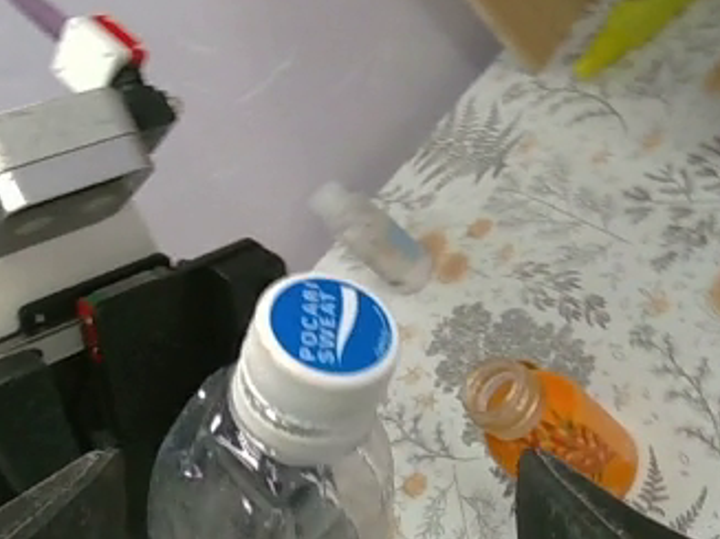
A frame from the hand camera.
Q: Is the white cap at pixel [318, 359] narrower than 2.4 in or not? (yes/no)
A: Yes
Q: The white cap at pixel [318, 359] is fixed. To meet it, should the labelled bottle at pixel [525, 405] go farther from the camera or closer to the camera? Reply with one of those two words.
A: closer
Q: Taking the white cap at pixel [318, 359] as the fixed target, in which direction, right or left, must the labelled bottle travel within the frame?
A: left
